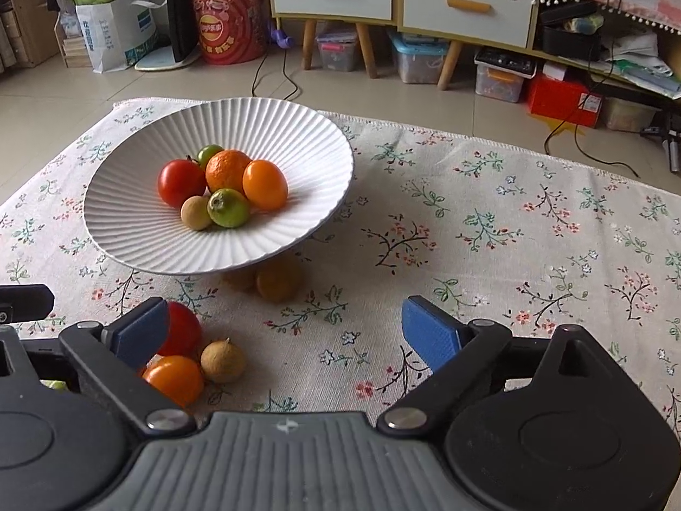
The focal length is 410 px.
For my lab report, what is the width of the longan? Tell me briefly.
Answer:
The real-world width of the longan is close to 0.025 m.
